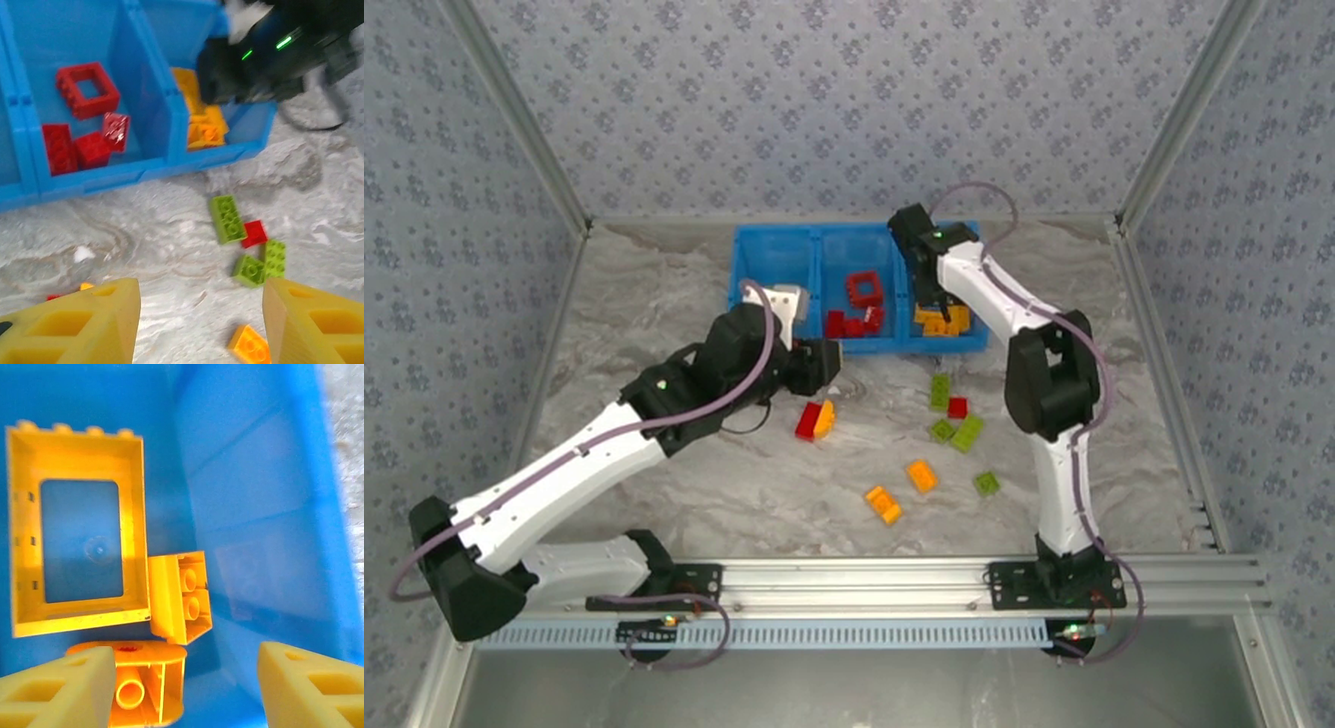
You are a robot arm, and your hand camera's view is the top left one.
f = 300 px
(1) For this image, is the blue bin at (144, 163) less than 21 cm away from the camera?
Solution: No
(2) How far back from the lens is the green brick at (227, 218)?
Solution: 40.8 cm
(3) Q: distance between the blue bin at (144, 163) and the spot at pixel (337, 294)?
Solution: 34.8 cm
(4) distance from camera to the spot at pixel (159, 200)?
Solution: 40.0 cm
